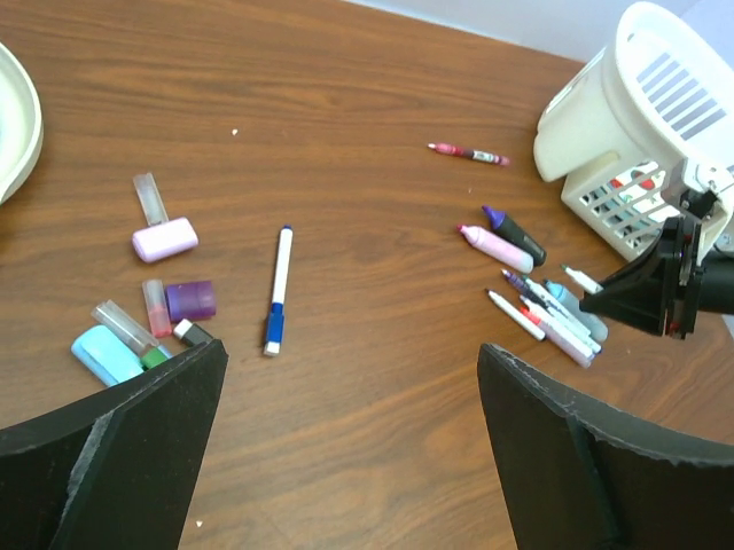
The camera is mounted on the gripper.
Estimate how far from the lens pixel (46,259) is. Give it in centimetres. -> It's about 29.1 cm away.
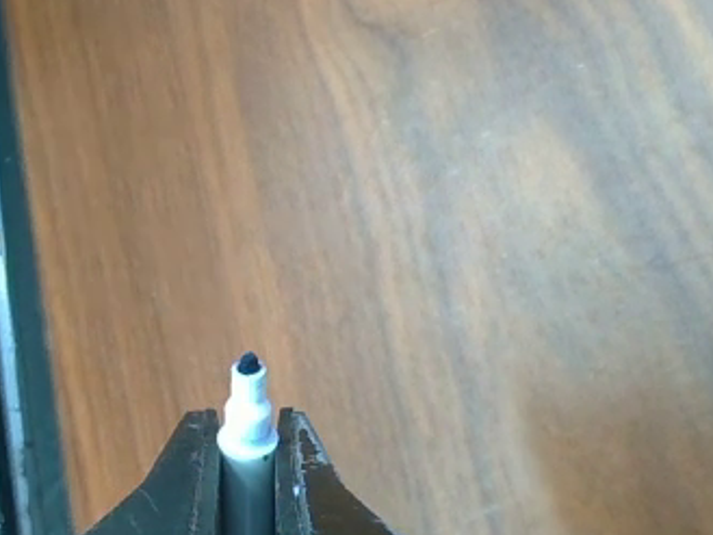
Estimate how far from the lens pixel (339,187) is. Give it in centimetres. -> It's about 26.7 cm away.
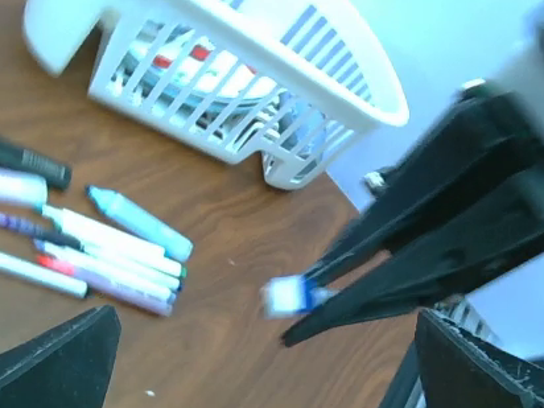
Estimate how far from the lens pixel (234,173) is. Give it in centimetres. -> It's about 59.0 cm away.
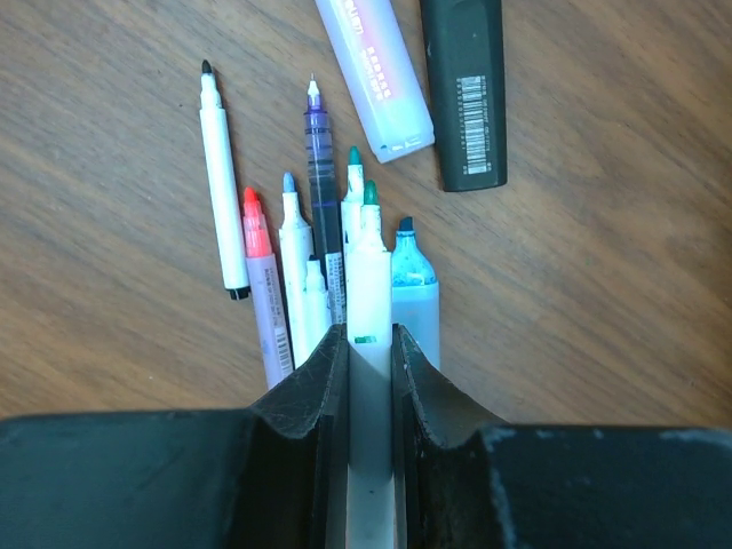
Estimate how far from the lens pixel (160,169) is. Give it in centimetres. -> It's about 17.2 cm away.
